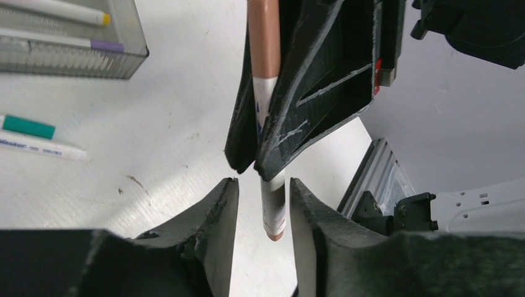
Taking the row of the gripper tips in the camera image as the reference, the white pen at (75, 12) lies above it.
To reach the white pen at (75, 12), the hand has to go left.
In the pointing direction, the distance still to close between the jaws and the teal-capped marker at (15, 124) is 6.2 centimeters.
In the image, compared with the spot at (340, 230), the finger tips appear higher.
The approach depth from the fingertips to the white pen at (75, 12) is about 17.6 centimeters.
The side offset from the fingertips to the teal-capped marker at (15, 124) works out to 18.9 centimeters left.
